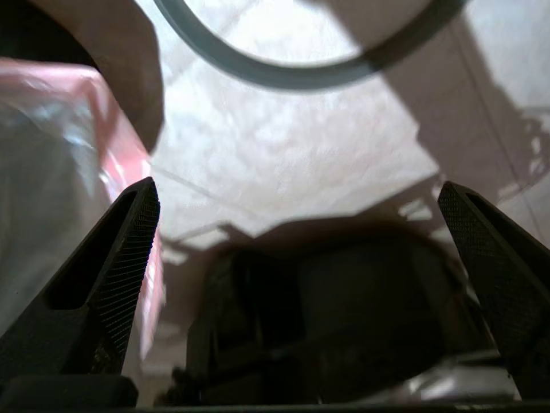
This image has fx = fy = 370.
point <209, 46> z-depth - 29.6 cm
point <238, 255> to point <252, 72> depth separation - 23.6 cm
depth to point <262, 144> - 41.0 cm
